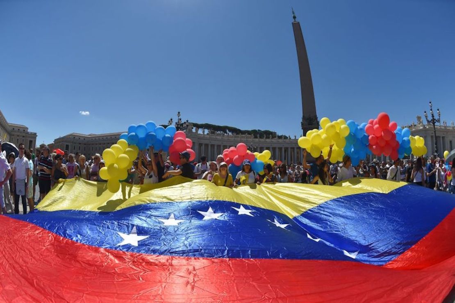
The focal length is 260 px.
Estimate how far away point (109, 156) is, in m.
4.83
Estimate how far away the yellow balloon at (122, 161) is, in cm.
475.8
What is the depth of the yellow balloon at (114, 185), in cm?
470.7
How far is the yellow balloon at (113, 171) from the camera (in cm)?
466.0
